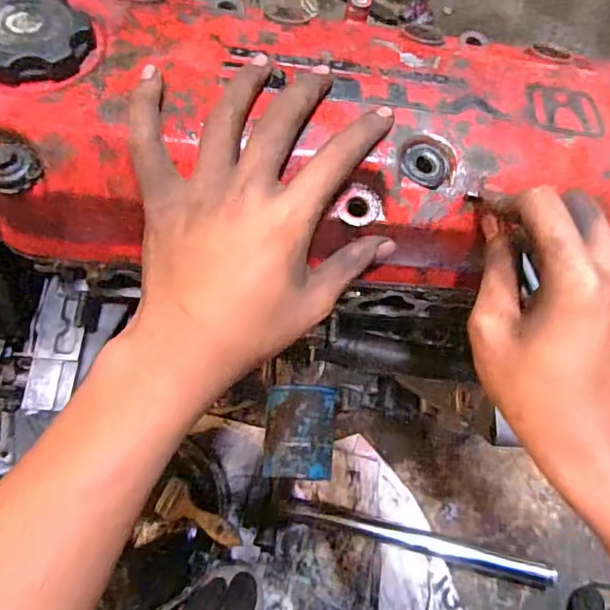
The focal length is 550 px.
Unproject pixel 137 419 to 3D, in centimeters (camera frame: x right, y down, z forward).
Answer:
(-7.3, 4.9, 25.4)

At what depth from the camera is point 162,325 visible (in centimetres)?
26.6

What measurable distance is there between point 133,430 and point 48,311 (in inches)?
8.98

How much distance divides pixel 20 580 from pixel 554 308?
0.805ft

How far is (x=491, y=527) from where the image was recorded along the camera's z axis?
2.382 feet

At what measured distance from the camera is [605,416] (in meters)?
0.25

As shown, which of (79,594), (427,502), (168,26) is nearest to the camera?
(79,594)

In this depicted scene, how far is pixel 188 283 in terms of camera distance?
0.26m

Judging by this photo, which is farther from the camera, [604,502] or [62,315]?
[62,315]

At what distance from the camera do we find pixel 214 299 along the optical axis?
0.26 metres

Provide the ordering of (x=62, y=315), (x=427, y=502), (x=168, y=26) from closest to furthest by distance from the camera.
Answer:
(x=168, y=26)
(x=62, y=315)
(x=427, y=502)

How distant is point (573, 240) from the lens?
23.7 cm

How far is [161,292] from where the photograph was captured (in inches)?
10.57

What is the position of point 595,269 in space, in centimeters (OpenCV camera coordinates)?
(12.7, -1.5, 23.1)

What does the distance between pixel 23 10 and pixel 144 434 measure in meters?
0.23

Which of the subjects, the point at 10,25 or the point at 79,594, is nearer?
the point at 79,594

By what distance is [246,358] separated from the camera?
0.27 m

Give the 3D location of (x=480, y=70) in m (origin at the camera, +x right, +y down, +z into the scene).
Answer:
(0.110, -0.148, 0.324)

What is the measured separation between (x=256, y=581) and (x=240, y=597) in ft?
0.08

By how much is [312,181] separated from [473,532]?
2.029ft

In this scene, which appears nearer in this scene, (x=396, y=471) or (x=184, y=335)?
(x=184, y=335)

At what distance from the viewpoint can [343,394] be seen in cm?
68.3

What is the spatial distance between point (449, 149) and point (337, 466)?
0.54 metres
